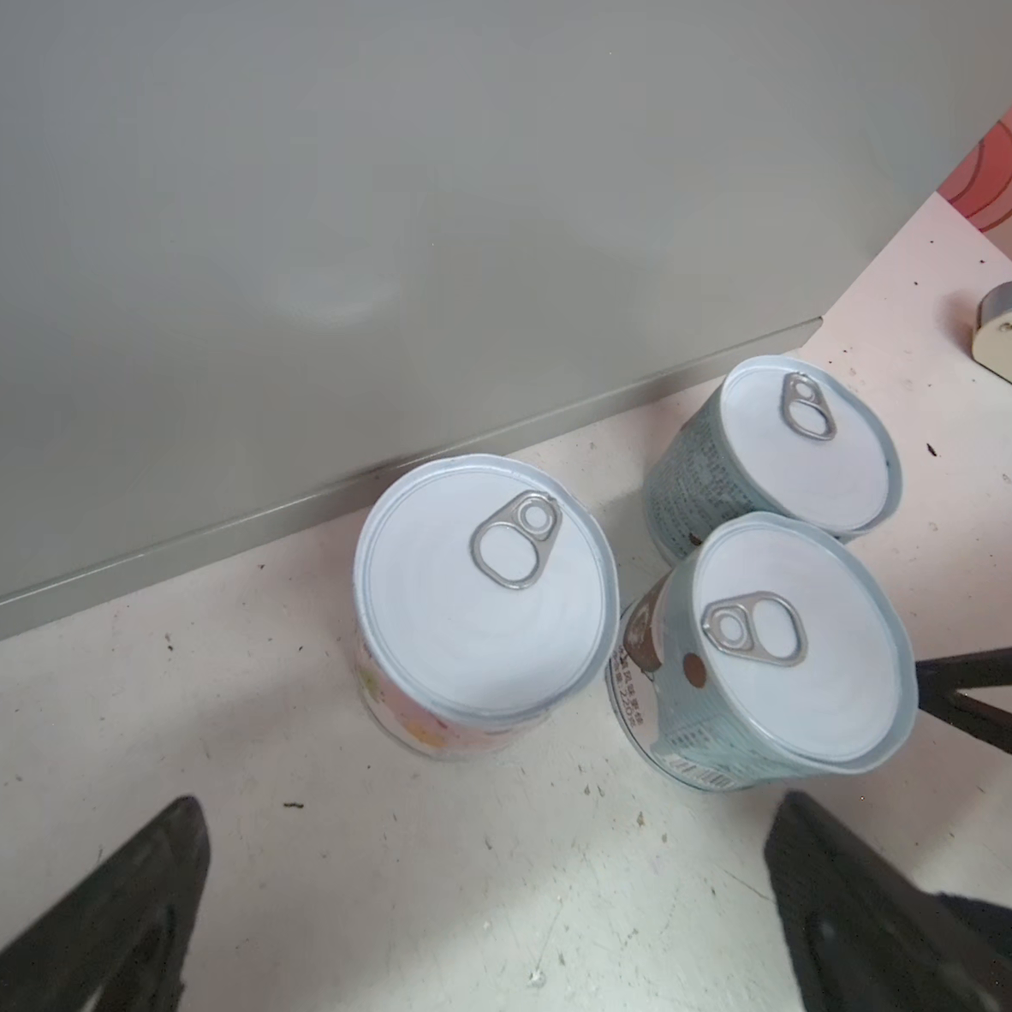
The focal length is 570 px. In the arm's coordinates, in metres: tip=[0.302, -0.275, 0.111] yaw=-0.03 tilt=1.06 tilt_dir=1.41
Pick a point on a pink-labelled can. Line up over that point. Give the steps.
Pink-labelled can: at (485, 575)
Where the gripper would land: (404, 868)
Gap right in the image ≈ 0.010 m
Gap up in the image ≈ 0.063 m
Image right, in the arm's axes = (cos(yaw), sin(yaw)) = (cos(-0.03), sin(-0.03)) = (1.000, -0.030)
Image up, in the arm's axes = (-sin(yaw), cos(yaw)) = (0.030, 1.000)
Move = gap right * image right + gap up * image up = 0.010 * (1.000, -0.030) + 0.063 * (0.030, 1.000) = (0.012, 0.063) m
Target = tip + move = (0.302, -0.275) + (0.012, 0.063) = (0.314, -0.212) m
Distance to move = sqrt(0.012^2 + 0.063^2) = 0.064 m
Lined up before the move (within 0.02 m)? 0.064 >= 0.02, so no
